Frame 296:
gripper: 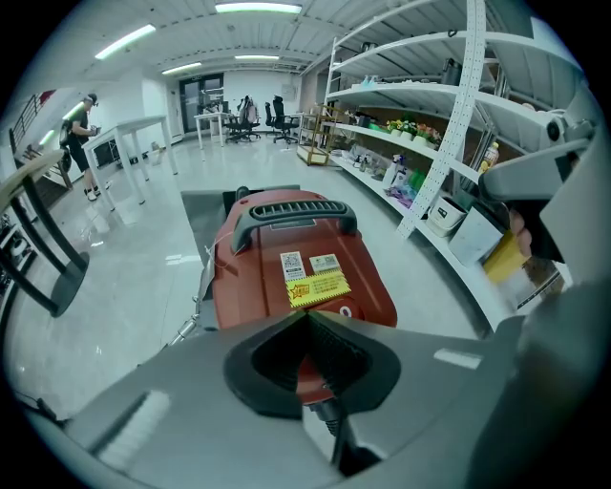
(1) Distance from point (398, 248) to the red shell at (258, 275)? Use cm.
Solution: 94.6
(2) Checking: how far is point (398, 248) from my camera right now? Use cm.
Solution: 81.9
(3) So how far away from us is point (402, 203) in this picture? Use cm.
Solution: 87.9
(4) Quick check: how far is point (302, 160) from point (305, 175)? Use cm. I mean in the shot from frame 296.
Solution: 72.5
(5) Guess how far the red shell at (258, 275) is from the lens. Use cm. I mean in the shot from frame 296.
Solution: 12.9
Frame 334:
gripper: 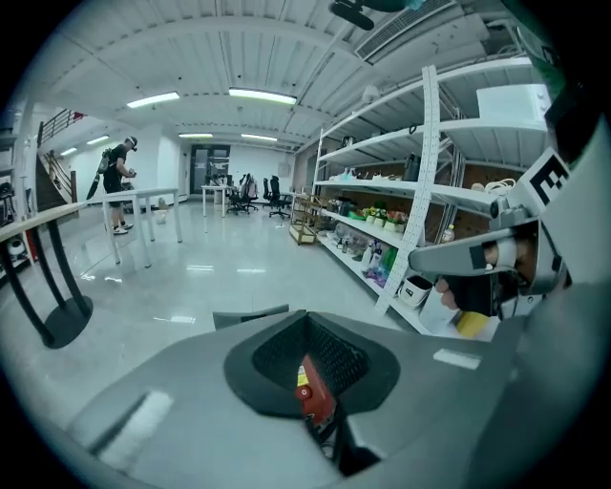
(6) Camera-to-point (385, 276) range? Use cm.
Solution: 112.4
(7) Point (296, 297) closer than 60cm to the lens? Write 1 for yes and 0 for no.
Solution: 0
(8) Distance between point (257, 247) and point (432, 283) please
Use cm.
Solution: 195.1
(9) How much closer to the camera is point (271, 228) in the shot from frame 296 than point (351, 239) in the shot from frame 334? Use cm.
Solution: 173.8
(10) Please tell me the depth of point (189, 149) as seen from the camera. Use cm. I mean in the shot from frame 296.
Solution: 250.2
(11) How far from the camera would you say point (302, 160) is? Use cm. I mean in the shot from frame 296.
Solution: 198.5
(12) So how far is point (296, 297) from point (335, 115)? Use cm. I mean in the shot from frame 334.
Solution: 399.8
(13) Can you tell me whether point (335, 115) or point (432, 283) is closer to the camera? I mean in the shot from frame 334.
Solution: point (432, 283)
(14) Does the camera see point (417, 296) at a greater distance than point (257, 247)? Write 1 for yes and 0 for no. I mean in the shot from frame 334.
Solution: 0
